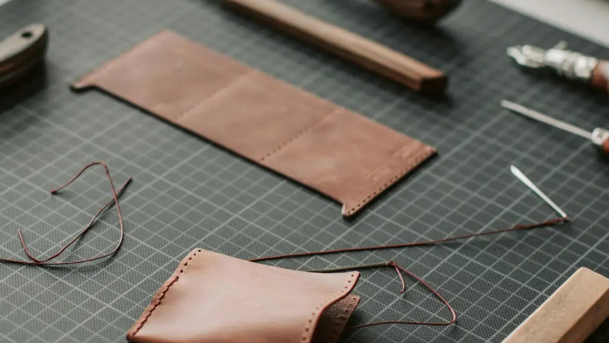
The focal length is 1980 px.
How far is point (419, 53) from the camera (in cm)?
115.7
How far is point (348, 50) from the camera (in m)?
1.143
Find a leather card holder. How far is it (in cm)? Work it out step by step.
Location: (249, 315)
Edges: (143, 312), (350, 317)
Span in the image = √((350 - 143)² + (317 - 312)²) = 207 px
True span ≈ 9.9 cm
Depth = focal length × true span / span in the image = 1980 × 9.9 / 207 = 94.7 cm
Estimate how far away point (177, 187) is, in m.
1.047
